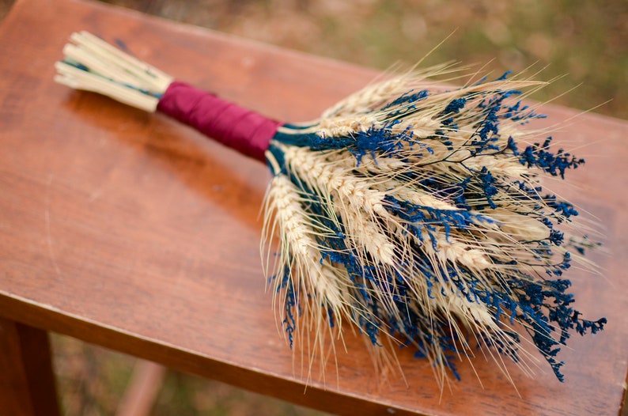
How far away does the magenta ribbon wrap at x=219, y=119 sit from the point where this was shot? (in inches) No need to be exact. Say it as you would aloud.
Twenty inches.

Range to the point at x=168, y=352? (in inches) No need to be exact. Say it as you would aloud.
Eighteen inches.

Between the magenta ribbon wrap at x=219, y=119 and the wheat bouquet at x=396, y=210, what's the distance? (in inches) No need to be exact. Say it as you would aloud.
Six inches.

